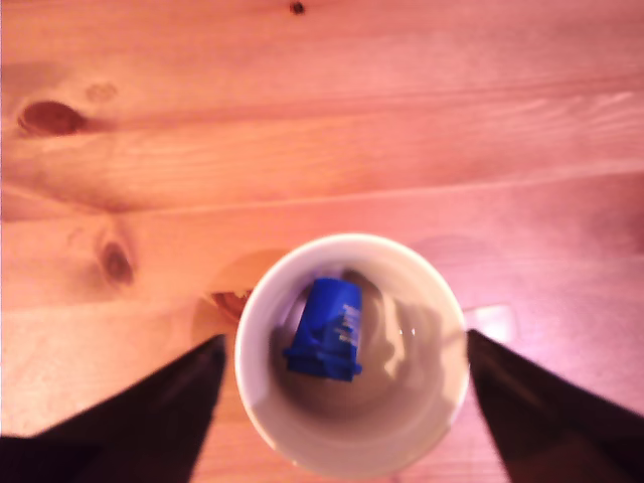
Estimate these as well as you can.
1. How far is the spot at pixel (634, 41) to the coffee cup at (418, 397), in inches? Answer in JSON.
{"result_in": 9.6}
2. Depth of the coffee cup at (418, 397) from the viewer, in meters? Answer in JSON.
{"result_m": 0.182}
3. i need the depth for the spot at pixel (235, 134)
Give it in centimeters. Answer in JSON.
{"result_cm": 25.6}
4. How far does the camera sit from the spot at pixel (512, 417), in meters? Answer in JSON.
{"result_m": 0.104}
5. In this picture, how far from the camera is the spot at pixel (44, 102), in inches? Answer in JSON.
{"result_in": 10.2}
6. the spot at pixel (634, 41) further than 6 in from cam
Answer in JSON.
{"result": true}
